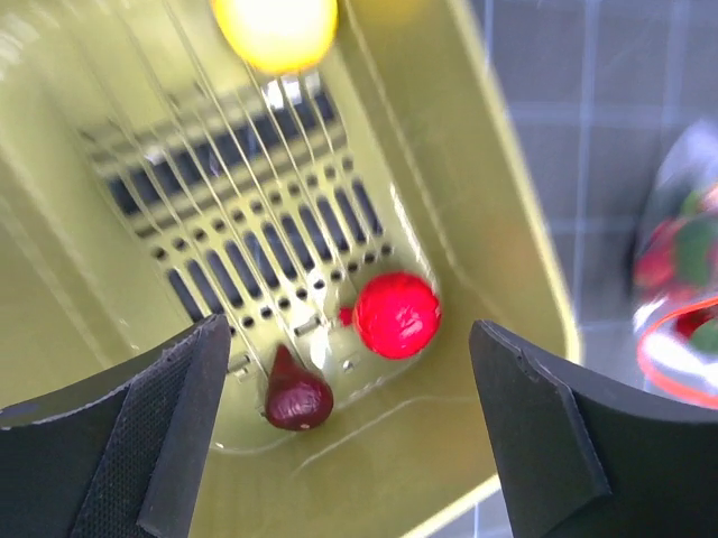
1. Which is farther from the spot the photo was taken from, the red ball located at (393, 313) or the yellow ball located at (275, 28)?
the red ball
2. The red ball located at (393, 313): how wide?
6 cm
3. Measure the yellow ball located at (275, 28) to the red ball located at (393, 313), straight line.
20 cm
